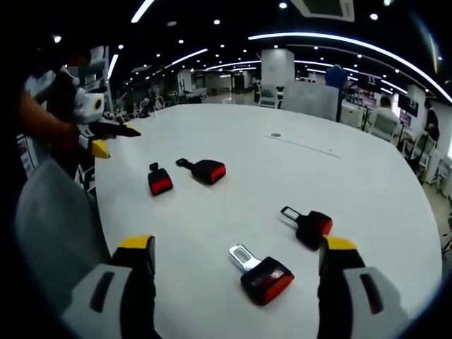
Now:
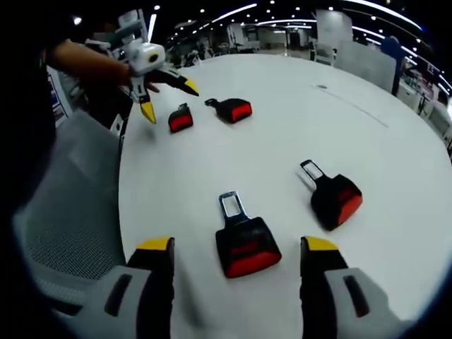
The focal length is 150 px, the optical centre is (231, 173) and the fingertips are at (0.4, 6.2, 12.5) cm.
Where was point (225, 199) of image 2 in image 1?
[234, 251]
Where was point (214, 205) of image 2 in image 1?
[226, 259]
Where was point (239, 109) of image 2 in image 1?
[216, 171]
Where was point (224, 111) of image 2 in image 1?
[201, 174]
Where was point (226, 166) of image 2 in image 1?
[221, 224]
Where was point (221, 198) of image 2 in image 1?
[230, 251]
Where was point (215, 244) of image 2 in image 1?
[242, 286]
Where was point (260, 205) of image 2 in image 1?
[262, 248]
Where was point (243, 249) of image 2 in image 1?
[267, 281]
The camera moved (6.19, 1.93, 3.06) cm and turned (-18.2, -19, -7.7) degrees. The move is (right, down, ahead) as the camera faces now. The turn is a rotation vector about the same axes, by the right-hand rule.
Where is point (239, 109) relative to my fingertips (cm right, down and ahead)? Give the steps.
Same point in image 1: (216, 171)
Lens distortion: small
With the camera's turn undone = (216, 171) rotated by (18.2, 19, 7.7) degrees = (271, 122)
Disparity in x = 271 - 239 = 32 px
Pixels from centre = 271 - 231 = 40 px
Depth = (focal length · move right - pixels from centre · move ahead) / disparity = (150 · 6.19 - 40 · 3.06) / 32 = (928.5 - 122.4) / 32 = 806.1 / 32 = 25.2 cm
Right of the camera ≈ 1.5 cm
Down from the camera ≈ -11.7 cm
From the fingertips = (right, down, depth) - fingertips = (1.5, -11.7, 25.2) - (0.4, 6.2, 12.5) = (1.1, -17.9, 12.7) cm
Is that point where the fingertips would close? no
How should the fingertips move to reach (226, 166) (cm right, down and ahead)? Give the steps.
Same point in image 1: (221, 224)
Lens distortion: small
With the camera's turn undone = (221, 224) rotated by (18.2, 19, 7.7) degrees = (268, 177)
Disparity in x = 268 - 226 = 42 px
Pixels from centre = 268 - 231 = 37 px
Depth = (focal length · move right - pixels from centre · move ahead) / disparity = (150 · 6.19 - 37 · 3.06) / 42 = (928.5 - 113.22) / 42 = 815.28 / 42 = 19.4 cm
Right of the camera = (x - centre x) · depth / focal length = (226 - 231) · 19.4 / 150 = -0.6 cm
Down from the camera = (y - centre y) · depth / focal length = (166 - 173) · 19.4 / 150 = -0.9 cm
From the fingertips = (right, down, depth) - fingertips = (-0.6, -0.9, 19.4) - (0.4, 6.2, 12.5) = (-1.0, -7.1, 6.9) cm
Is that point where the fingertips would close? no
